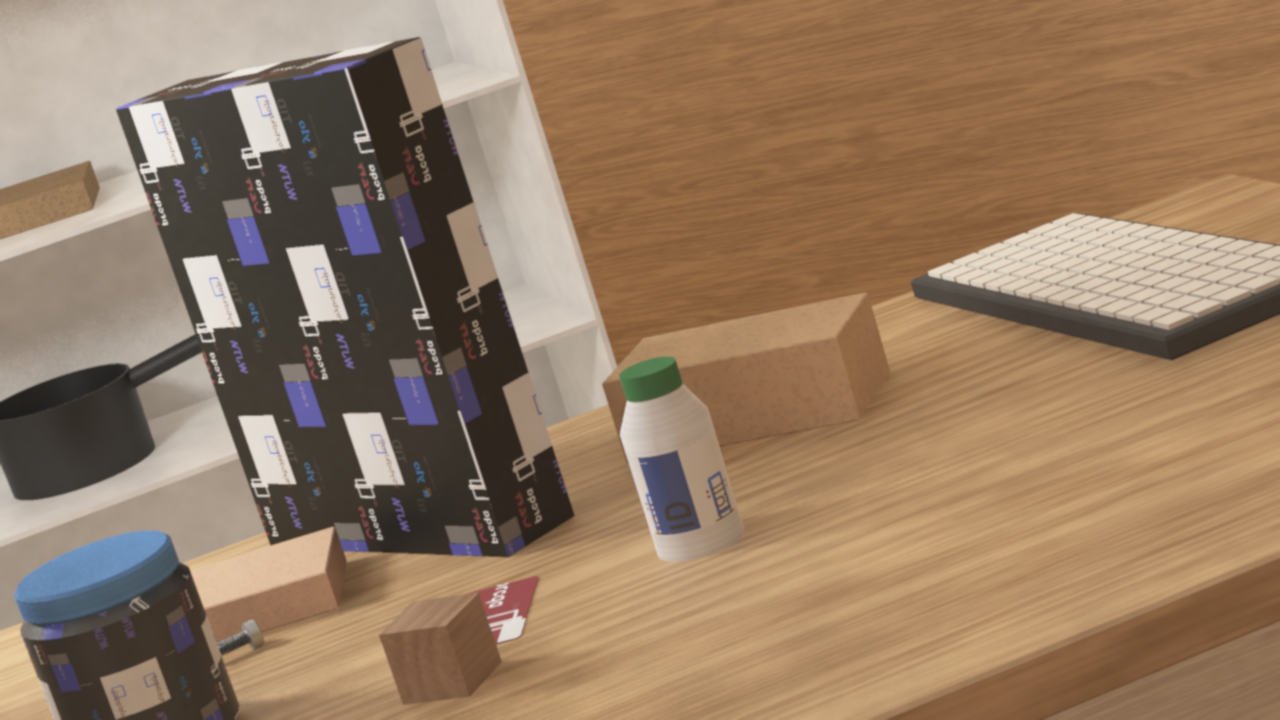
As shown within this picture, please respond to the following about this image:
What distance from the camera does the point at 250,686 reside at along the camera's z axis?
4.327 feet

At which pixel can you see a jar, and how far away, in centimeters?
[123, 634], 121.4 centimeters

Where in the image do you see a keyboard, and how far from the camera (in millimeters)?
(1117, 283), 1492 millimeters

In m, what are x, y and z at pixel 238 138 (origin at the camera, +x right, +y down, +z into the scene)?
(-0.221, -0.122, 1.412)

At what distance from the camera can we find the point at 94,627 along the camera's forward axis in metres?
1.211

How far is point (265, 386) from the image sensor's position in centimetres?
148.6

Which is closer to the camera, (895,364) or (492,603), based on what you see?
(492,603)

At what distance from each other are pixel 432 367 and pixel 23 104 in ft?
5.500

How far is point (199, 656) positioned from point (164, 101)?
357 mm

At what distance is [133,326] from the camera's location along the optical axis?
2993 millimetres

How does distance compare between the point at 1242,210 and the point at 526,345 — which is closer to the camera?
the point at 1242,210

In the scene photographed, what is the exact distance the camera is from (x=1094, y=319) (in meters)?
1.448

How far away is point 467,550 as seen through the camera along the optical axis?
4.649 feet

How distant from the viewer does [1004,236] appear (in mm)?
4252

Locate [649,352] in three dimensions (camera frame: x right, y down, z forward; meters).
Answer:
(0.006, -0.004, 1.520)

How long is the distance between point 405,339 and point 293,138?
0.124 m

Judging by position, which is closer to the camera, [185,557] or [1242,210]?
[1242,210]

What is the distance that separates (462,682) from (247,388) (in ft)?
1.151

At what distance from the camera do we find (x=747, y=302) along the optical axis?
4.513 m
